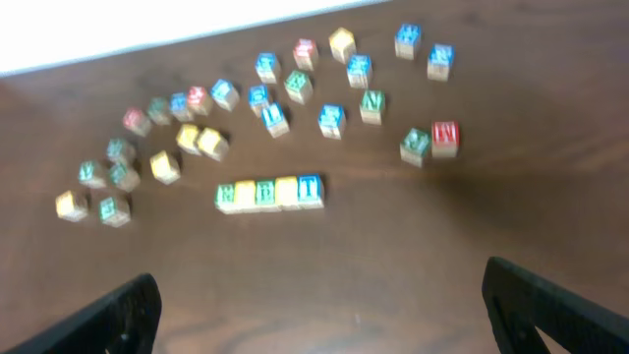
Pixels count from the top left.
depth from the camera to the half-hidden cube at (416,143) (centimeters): 40.5
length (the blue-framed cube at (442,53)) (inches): 2.0
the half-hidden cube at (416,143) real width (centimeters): 3.3
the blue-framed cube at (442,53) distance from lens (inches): 17.6
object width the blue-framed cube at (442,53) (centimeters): 3.2
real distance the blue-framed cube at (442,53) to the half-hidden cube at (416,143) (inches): 5.8
